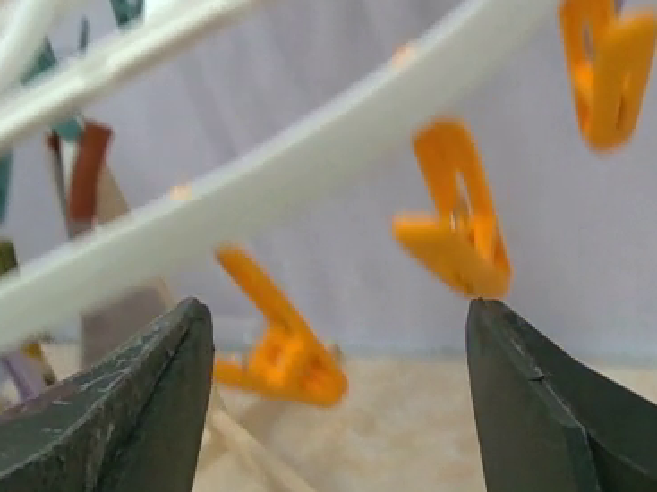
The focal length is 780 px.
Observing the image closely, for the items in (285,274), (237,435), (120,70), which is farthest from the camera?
(285,274)

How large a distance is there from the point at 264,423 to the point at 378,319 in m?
0.149

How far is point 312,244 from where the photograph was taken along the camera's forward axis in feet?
2.465

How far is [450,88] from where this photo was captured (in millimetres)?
171

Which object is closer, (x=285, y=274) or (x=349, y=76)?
(x=349, y=76)

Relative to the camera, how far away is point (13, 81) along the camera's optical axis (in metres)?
0.349

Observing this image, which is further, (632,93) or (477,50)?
(632,93)

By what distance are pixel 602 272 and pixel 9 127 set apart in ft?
1.639

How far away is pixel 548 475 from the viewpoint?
0.300 feet

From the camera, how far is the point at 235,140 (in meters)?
0.711

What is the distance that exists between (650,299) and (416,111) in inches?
21.34

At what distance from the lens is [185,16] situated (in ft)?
0.899

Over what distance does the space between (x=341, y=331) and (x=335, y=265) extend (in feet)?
0.277

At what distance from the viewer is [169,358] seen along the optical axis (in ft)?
0.378

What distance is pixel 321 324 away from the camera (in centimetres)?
80.9

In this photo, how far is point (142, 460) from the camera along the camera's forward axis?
0.100 m

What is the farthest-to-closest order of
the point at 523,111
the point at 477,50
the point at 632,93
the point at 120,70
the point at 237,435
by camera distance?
1. the point at 237,435
2. the point at 523,111
3. the point at 120,70
4. the point at 632,93
5. the point at 477,50

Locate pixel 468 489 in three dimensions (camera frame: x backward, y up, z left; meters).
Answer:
(-0.602, -0.187, -0.108)

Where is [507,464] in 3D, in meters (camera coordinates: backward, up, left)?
(-0.114, -0.032, -0.026)

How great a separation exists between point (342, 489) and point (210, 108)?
1.144ft

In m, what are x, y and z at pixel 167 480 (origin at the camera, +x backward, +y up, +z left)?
(-0.115, -0.034, 0.023)

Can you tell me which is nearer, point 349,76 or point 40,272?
point 40,272

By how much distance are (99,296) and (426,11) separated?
0.446 meters
